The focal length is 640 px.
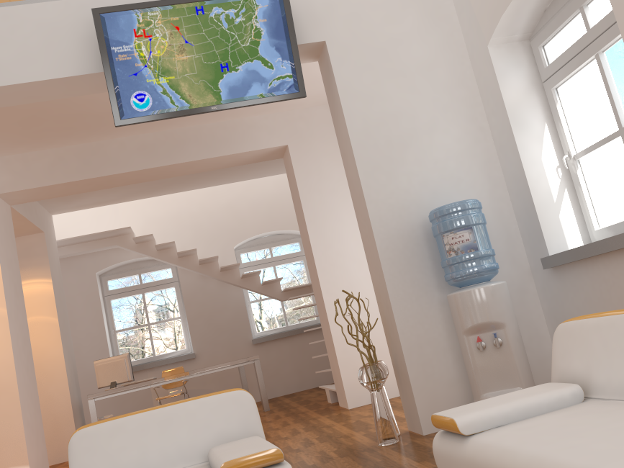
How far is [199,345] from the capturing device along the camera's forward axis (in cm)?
1053

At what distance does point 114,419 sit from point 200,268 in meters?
7.06

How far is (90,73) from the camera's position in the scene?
4.56 metres

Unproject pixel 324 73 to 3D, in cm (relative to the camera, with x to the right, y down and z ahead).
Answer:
(10, -129, 512)

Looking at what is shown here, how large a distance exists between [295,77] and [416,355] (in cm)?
219

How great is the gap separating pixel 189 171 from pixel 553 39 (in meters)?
4.21

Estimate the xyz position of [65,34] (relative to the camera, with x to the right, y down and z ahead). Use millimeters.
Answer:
(-1778, -1437, 4582)

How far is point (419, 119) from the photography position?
4.89 meters

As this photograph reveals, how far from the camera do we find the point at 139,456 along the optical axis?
119 inches

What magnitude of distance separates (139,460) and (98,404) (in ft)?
25.3

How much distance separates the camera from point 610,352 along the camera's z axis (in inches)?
93.3

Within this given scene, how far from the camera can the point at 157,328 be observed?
12499mm

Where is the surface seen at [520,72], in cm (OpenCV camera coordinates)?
(155, -121, 475)

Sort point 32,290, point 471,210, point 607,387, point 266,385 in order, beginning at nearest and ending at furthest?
1. point 607,387
2. point 471,210
3. point 32,290
4. point 266,385

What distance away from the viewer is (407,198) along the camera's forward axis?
4.75 m

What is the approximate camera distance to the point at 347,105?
4817 millimetres

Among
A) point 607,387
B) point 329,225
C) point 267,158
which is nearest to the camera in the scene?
point 607,387

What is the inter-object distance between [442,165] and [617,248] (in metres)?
1.52

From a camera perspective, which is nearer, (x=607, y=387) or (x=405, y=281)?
(x=607, y=387)

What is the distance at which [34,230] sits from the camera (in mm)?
8404

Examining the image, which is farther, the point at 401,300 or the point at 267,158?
the point at 267,158

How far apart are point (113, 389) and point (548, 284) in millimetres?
5837

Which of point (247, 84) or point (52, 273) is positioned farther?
point (52, 273)
